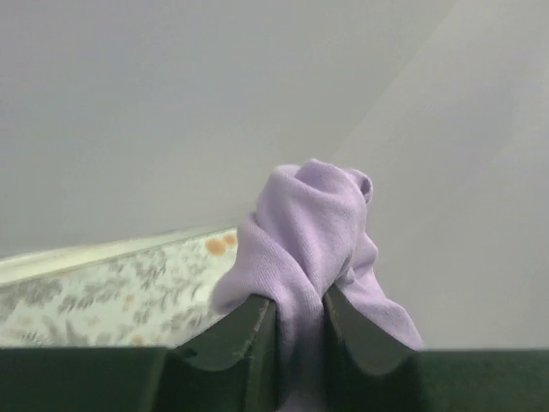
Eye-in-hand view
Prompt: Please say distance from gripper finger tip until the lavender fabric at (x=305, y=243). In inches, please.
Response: 1.2

